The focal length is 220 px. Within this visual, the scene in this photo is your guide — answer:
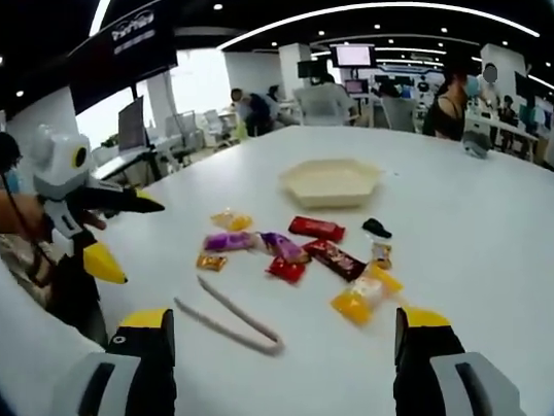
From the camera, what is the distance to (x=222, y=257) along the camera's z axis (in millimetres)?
300

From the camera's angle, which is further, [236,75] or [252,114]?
[236,75]

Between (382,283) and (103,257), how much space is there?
280mm

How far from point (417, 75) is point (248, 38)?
4.685 m

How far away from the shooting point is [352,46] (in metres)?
2.130

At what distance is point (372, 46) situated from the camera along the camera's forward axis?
6.750 feet

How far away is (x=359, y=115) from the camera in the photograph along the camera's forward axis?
184.3 centimetres

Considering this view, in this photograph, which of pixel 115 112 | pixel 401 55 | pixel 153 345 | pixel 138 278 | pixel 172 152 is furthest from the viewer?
pixel 401 55

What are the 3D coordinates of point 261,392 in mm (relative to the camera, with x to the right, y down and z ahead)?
(-16, 160, 138)

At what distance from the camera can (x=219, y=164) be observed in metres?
0.747

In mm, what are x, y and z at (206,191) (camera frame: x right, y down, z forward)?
(-184, -44, 547)

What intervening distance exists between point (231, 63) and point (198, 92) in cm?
127.5

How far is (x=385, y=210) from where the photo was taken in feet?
1.147

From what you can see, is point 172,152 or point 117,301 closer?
point 117,301

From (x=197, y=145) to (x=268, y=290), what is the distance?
9.147 ft

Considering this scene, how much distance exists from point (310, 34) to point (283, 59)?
44.51 inches

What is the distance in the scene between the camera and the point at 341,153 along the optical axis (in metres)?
0.655

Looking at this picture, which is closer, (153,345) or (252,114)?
(153,345)

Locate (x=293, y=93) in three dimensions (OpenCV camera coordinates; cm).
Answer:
(15.6, -110.8, 189.2)

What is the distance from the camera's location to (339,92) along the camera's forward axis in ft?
5.643

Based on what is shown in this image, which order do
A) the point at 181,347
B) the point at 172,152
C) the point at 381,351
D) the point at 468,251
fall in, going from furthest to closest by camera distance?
the point at 172,152 → the point at 468,251 → the point at 181,347 → the point at 381,351

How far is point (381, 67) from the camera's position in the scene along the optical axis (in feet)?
16.020

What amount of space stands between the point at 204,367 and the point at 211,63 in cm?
593.1
